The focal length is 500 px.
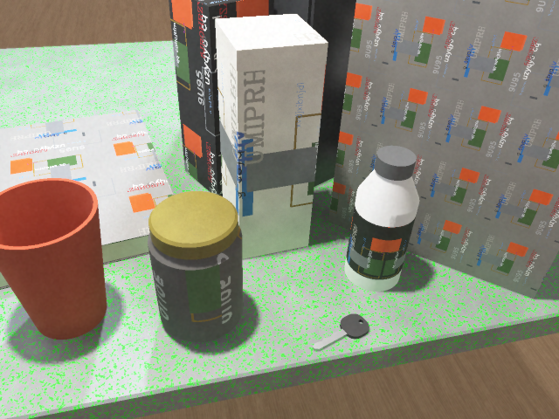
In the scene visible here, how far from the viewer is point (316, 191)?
21.84 inches

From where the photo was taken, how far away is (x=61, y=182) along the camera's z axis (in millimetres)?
373

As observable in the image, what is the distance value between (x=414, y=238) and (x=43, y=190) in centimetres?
32.2

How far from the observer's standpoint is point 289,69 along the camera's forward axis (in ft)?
1.190

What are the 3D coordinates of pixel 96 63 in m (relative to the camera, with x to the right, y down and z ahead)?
(-0.299, -0.239, 0.812)

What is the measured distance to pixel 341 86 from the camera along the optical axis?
0.505 meters

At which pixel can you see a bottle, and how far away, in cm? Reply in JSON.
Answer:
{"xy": [383, 221], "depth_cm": 39.1}

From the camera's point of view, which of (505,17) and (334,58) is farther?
(334,58)

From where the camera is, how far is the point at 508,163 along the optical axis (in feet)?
1.266

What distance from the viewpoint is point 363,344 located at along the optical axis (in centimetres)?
39.5

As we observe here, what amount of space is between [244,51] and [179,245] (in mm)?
141

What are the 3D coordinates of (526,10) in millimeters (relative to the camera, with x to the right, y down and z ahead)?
(161, -131, 326)

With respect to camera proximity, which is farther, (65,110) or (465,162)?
(65,110)

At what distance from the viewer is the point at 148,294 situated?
0.427 metres

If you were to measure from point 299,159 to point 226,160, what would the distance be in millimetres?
70

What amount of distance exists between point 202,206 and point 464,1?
0.231 metres

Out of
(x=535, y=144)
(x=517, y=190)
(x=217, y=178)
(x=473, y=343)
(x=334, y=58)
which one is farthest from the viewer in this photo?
(x=217, y=178)

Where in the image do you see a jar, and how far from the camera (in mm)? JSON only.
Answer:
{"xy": [196, 264], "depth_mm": 336}

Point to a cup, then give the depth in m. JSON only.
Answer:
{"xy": [57, 266], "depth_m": 0.333}

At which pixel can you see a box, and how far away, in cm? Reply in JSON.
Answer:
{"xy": [270, 126], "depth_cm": 38.7}

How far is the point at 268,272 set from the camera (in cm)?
45.3
